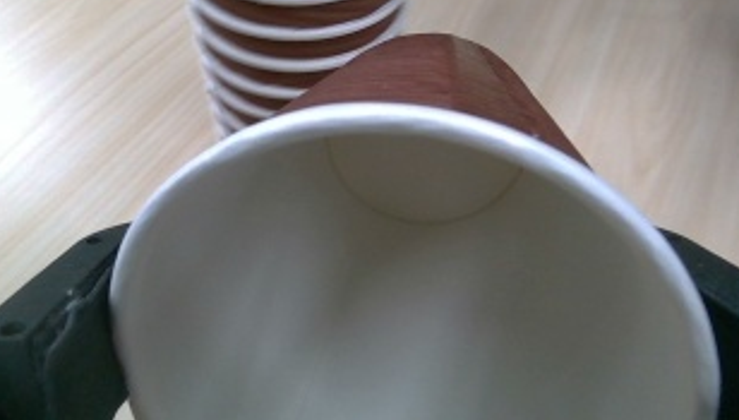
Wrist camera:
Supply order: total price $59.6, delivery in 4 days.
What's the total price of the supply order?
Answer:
The total price is $59.6.
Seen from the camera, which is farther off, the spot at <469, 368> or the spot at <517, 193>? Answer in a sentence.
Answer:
The spot at <517, 193> lies farther out.
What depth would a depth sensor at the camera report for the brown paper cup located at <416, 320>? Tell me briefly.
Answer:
About 12.3 cm.
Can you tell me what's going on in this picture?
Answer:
A dark gripper holds an empty paper cup with a white inside and a brown outside, with a stack of similar brown and white cups behind it on a light wood-grain surface.
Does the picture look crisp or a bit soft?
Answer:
A bit soft and blurry
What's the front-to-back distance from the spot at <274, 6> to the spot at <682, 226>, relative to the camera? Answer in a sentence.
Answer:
Depth difference is 10.2 cm.
